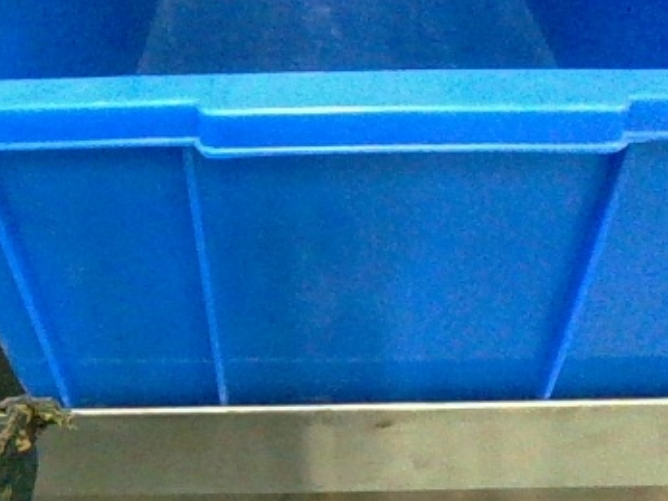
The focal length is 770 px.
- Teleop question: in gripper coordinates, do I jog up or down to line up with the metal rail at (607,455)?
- down
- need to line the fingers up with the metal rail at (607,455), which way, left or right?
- right
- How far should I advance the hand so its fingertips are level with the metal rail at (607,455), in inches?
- ~6.1 in
